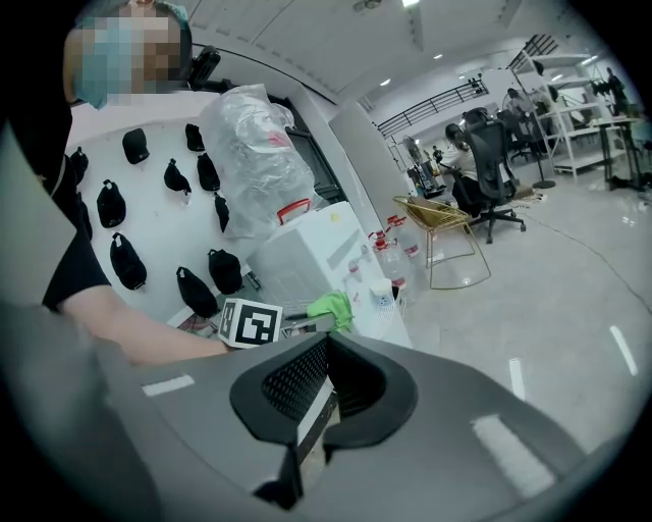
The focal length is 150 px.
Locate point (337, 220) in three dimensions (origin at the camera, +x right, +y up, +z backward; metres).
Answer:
(0.026, 0.099, -0.405)

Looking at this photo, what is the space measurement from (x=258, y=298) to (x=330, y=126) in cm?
197.6

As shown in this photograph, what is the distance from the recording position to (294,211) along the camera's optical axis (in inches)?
16.03

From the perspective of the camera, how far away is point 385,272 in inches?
38.79

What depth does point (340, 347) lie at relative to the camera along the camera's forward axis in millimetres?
88

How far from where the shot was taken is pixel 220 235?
77.1 centimetres

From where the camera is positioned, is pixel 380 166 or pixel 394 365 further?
pixel 380 166

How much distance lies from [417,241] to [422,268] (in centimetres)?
25.2

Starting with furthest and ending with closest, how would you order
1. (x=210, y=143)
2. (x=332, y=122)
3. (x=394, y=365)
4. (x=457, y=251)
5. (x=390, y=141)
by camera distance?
(x=390, y=141) > (x=332, y=122) > (x=457, y=251) > (x=210, y=143) > (x=394, y=365)

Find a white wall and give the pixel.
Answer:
(153, 218)

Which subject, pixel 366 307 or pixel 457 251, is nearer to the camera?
pixel 366 307

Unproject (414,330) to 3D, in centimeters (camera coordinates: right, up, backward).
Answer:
(50.3, -42.8, -78.3)

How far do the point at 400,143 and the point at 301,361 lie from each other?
9.411ft

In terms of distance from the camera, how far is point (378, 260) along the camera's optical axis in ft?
3.299

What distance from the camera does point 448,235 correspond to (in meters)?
1.517

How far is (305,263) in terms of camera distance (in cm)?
33.2

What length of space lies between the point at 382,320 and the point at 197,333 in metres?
0.846

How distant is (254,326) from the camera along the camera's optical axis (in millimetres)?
184
